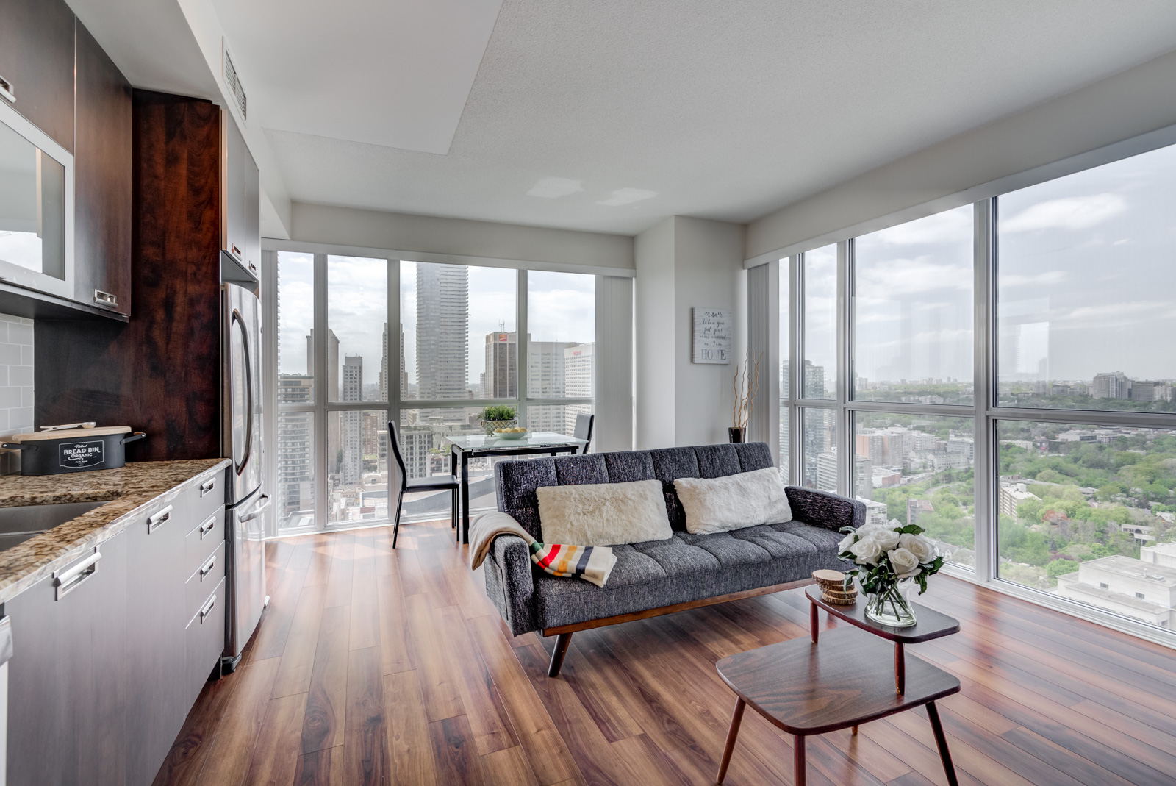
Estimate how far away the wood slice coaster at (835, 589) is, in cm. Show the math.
Endpoints: (812, 572), (854, 603)
True size ≈ 18.5 cm
Size in the image = √((854 − 812)² + (603 − 572)²) = 52 px
Focal length ≈ 530 px
Distance = focal length × true size ÷ size in the image = 530 × 18.5 ÷ 52 = 188.6 cm
